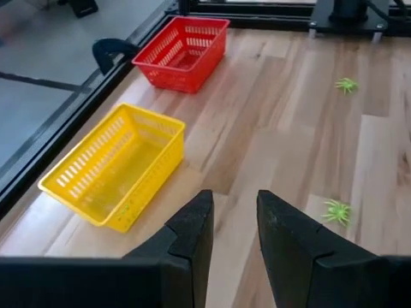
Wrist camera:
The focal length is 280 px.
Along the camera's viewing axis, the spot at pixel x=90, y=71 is 225.3 centimetres out.
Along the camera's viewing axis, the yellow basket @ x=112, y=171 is 38.3 centimetres out.
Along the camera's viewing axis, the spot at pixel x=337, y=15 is 48.4 centimetres out.
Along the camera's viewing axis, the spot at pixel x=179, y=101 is 45.9 centimetres out.
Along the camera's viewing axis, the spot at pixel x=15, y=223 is 36.0 centimetres out.
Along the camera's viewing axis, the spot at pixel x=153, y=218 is 33.1 centimetres out.
